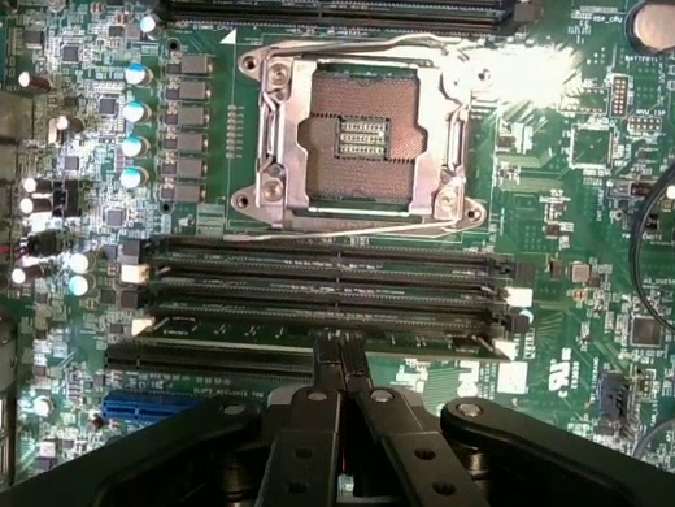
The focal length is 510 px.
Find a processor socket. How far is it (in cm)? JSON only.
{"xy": [364, 120], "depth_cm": 20.5}
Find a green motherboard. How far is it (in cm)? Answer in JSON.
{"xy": [580, 117], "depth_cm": 20.2}
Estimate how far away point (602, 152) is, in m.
0.202
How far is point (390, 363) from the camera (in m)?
0.210
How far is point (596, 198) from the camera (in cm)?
20.4
